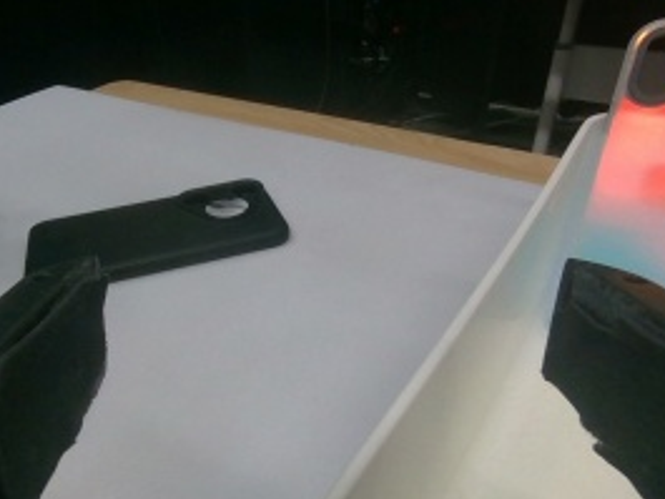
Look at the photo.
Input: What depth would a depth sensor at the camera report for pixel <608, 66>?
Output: 1549 millimeters.
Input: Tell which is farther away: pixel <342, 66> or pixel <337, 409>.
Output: Pixel <342, 66>.
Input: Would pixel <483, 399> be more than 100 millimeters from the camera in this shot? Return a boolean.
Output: True
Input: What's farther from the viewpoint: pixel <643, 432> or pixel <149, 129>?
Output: Pixel <149, 129>.
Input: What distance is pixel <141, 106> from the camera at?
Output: 562 millimeters.
